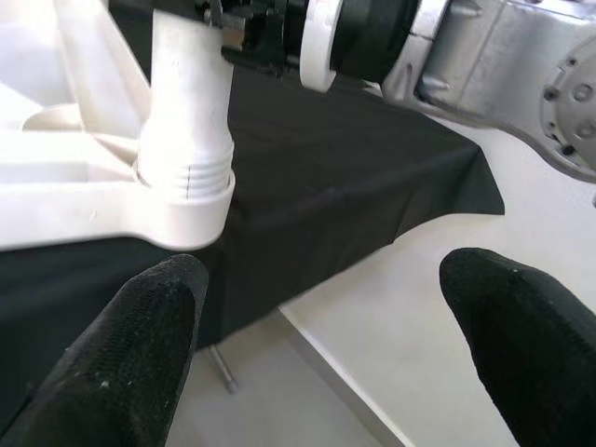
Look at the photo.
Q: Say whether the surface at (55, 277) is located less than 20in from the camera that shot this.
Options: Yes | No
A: Yes
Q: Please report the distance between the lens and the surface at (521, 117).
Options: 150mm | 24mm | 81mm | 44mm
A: 150mm
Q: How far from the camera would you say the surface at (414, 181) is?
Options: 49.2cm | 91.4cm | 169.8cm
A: 49.2cm
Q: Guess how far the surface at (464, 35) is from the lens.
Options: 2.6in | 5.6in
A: 5.6in
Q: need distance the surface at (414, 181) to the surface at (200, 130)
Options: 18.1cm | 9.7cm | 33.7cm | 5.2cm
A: 33.7cm
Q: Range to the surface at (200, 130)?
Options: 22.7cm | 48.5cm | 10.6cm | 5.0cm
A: 22.7cm
